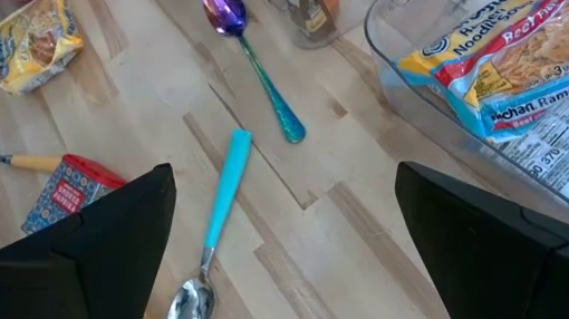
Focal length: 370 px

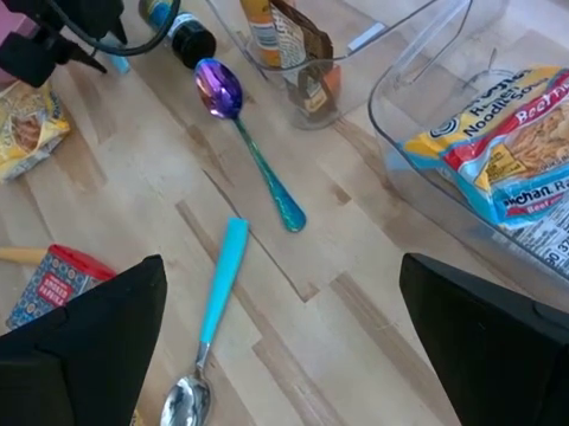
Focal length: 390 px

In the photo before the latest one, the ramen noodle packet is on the right.
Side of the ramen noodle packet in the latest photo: right.
